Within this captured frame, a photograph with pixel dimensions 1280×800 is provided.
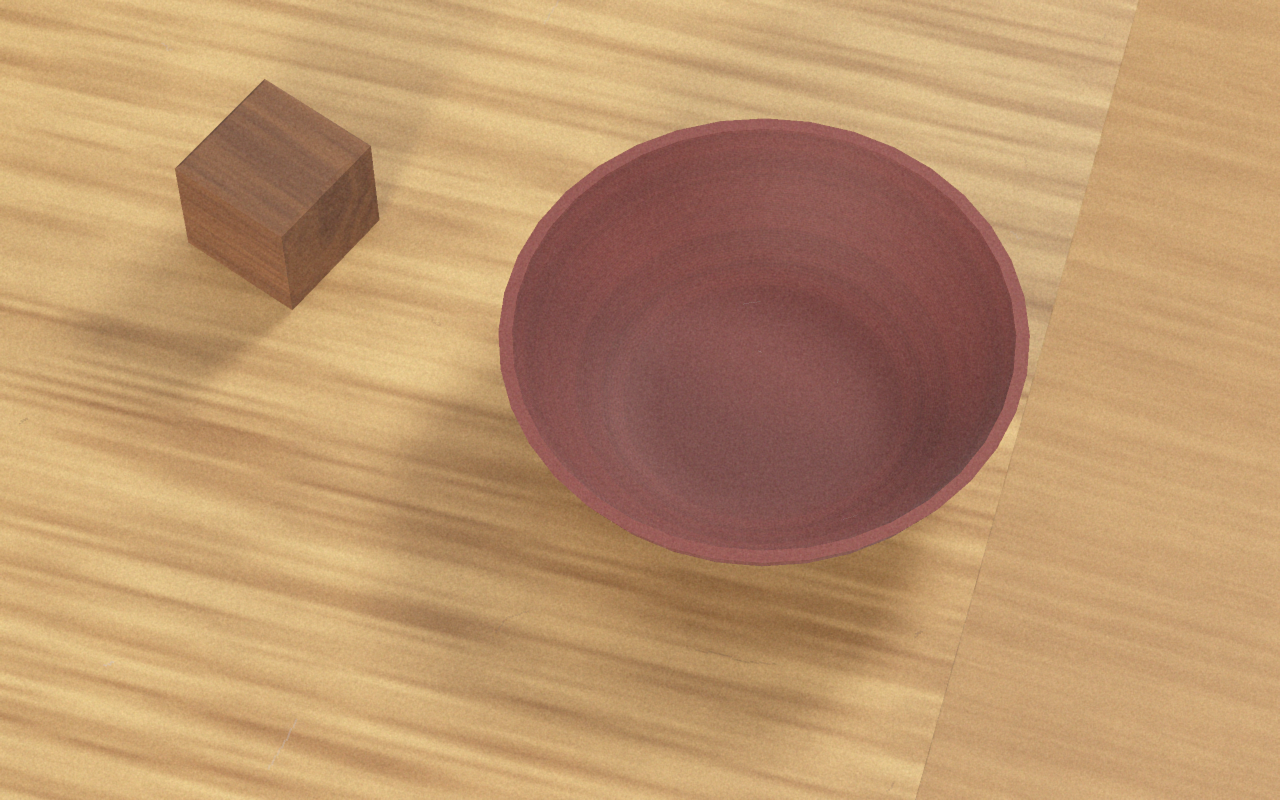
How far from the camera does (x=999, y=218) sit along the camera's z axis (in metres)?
1.009

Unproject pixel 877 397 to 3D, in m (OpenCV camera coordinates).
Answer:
(0.054, -0.001, 0.978)

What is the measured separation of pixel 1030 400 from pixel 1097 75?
88.9cm

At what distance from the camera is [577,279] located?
979 mm

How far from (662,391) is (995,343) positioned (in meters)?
0.077

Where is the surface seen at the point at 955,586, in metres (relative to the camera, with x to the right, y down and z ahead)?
(0.070, 0.041, 0.956)

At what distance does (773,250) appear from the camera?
0.994 meters

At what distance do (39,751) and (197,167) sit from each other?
0.139m

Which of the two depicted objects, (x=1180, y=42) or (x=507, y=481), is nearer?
(x=507, y=481)

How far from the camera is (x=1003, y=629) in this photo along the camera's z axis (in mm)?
1852

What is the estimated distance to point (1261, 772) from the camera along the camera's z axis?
1.814 metres

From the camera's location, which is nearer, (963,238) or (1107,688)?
(963,238)

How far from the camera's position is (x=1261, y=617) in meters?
1.854

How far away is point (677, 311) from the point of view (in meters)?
0.991

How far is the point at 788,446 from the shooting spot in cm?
97.1

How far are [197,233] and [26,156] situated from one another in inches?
2.04

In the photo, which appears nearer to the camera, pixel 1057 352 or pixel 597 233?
pixel 597 233
